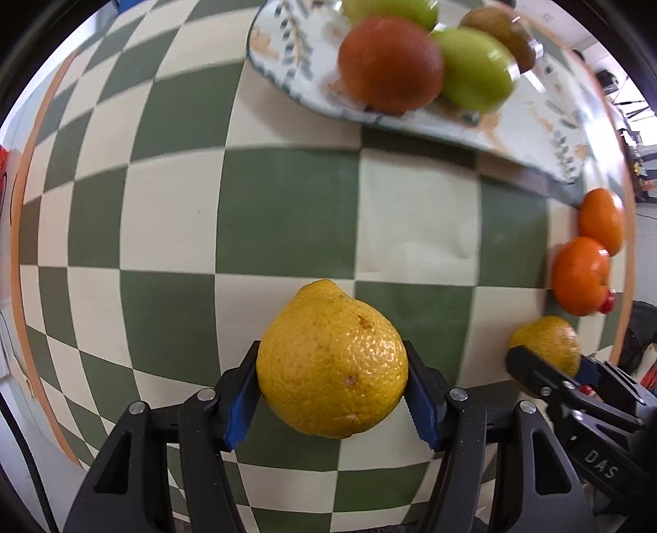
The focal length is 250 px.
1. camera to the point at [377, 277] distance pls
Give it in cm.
About 14.1cm
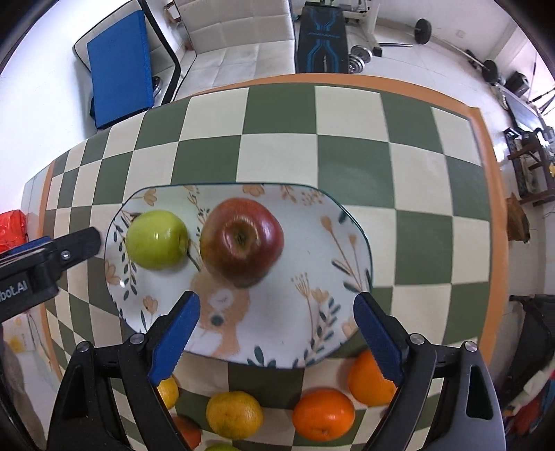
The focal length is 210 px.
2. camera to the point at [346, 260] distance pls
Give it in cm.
About 17.3cm
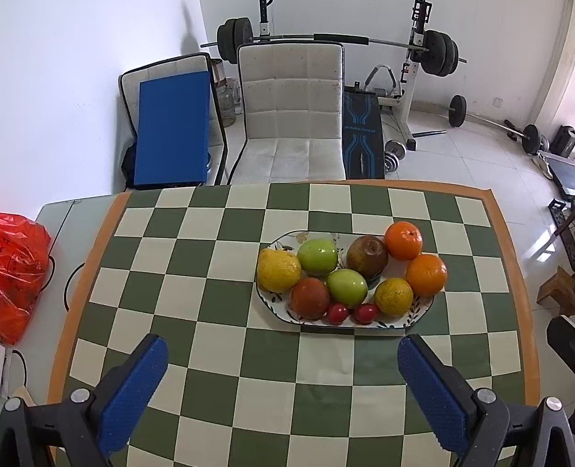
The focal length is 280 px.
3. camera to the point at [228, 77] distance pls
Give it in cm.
About 194.1cm
